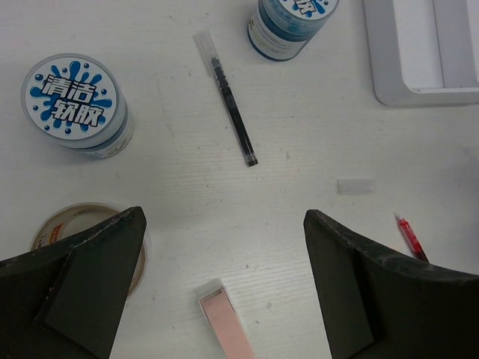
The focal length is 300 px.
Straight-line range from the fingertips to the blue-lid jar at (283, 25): 18.7 cm.
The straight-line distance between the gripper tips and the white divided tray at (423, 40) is 35.2 cm.
